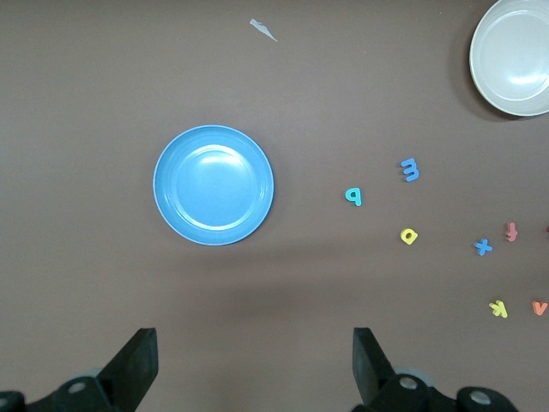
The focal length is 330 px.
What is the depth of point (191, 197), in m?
0.561
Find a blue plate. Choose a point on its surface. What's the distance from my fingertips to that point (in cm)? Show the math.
Where the fingertips would meet: at (256, 335), depth ≈ 16.4 cm
Blue plate: at (212, 180), depth ≈ 56.0 cm
Ahead = object depth - fingertip depth = 56.0 - 16.4 = 39.6 cm
Right of the fingertips ≈ -9.9 cm
Down from the fingertips ≈ -11.1 cm
Straight-line distance = sqrt(ahead^2 + right^2 + down^2) = sqrt(39.6^2 + (-9.9)^2 + (-11.1)^2) = 42.3 cm
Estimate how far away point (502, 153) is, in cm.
57.3
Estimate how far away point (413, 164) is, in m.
0.567
